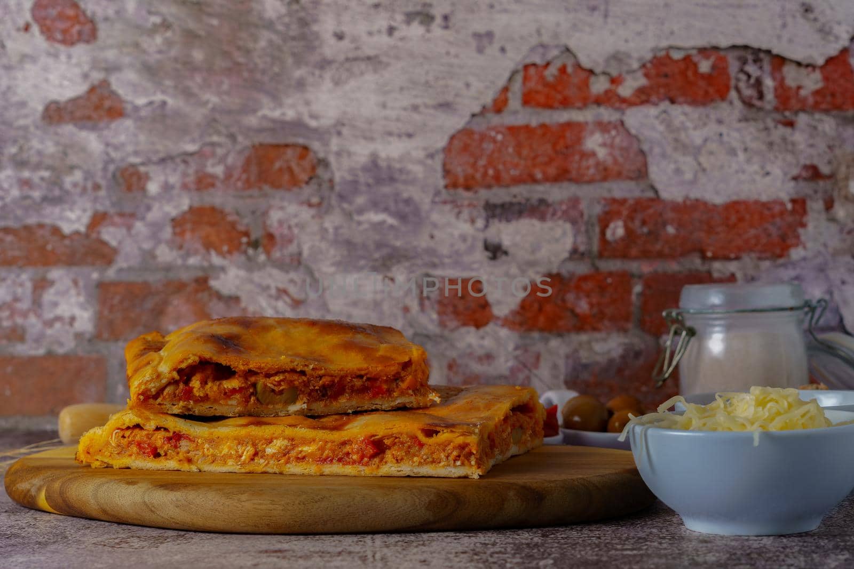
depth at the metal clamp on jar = 928 mm.
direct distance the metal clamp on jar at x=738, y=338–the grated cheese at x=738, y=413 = 228 mm.
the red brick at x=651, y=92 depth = 1053 mm.
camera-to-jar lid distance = 919 mm.
